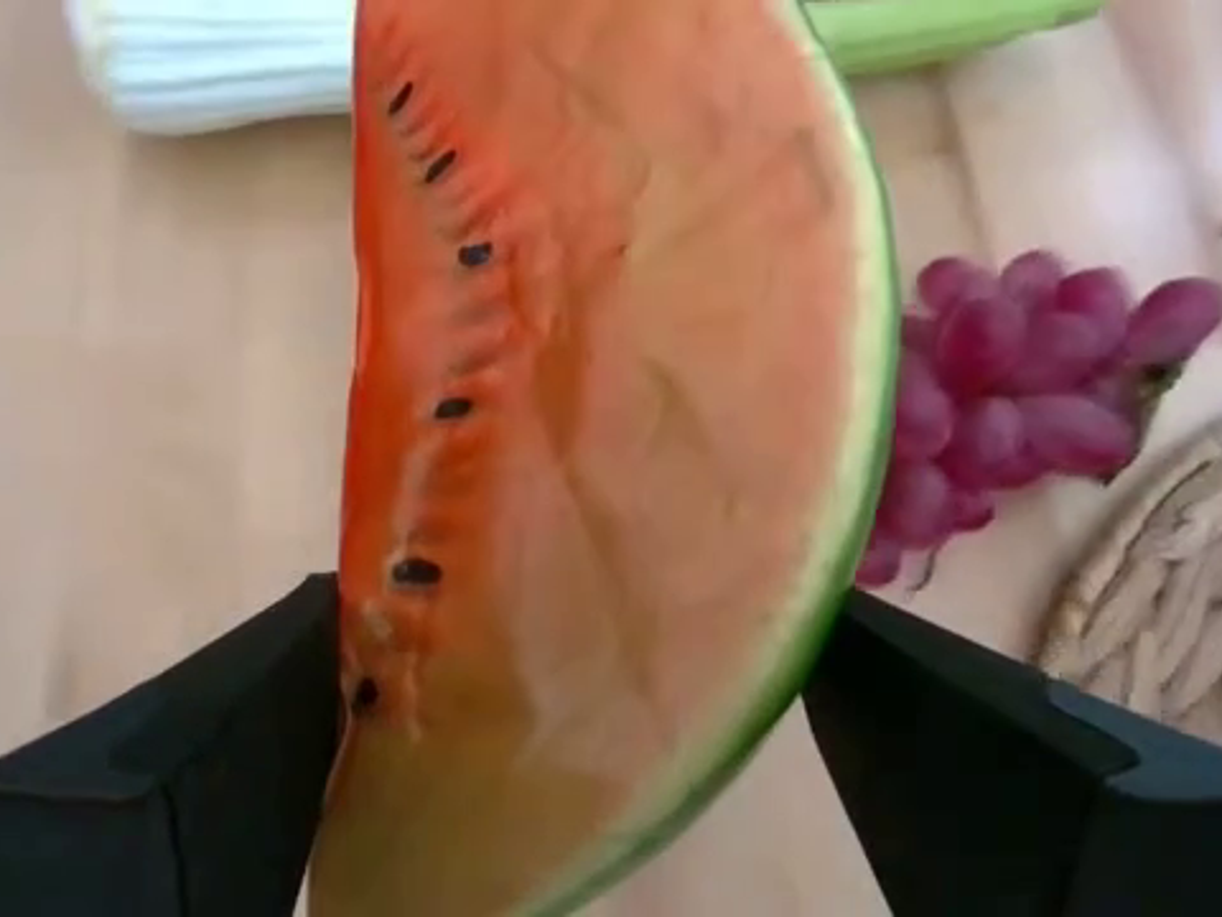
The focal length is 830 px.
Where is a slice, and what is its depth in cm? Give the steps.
Position in the image: (630, 340)
Edge pixels: (350, 446), (879, 474)
Size in pixels = sqrt((879 - 350)^2 + (474 - 446)^2) = 530 px
Actual size ≈ 5.6 cm
Distance from the camera = focal length * actual size / size in pixels = 830 * 5.6 / 530 = 8.8 cm
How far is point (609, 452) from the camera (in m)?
0.082
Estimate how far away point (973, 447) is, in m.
0.190
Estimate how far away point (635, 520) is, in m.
0.080
